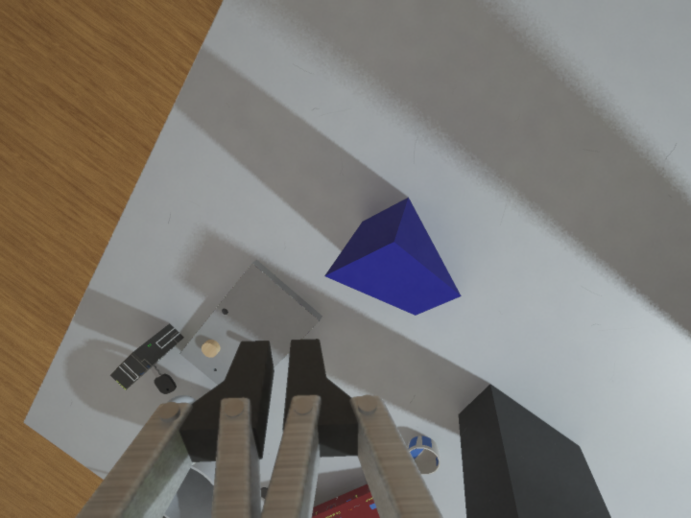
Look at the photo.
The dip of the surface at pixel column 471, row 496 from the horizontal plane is 90°.
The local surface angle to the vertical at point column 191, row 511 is 0°.
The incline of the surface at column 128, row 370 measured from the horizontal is 0°.
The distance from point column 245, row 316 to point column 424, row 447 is 9.4 in.
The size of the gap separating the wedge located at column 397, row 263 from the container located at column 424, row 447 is 5.8 in.
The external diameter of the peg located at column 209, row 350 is 0.7 in.
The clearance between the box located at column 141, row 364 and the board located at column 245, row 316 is 0.3 in.
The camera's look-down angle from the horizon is 68°.
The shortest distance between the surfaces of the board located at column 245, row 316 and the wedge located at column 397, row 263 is 3.5 in.
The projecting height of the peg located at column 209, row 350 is 0.3 in.
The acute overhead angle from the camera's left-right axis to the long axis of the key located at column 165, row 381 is 61°.
